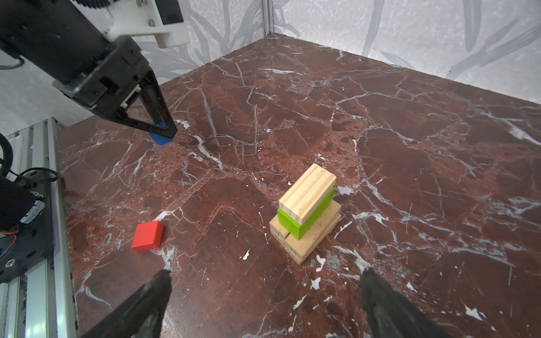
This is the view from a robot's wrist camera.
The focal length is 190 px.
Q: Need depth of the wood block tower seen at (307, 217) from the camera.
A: 18.6 cm.
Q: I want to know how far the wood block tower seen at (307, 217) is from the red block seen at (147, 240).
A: 20.2 cm.
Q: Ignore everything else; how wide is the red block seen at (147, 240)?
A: 3.4 cm.
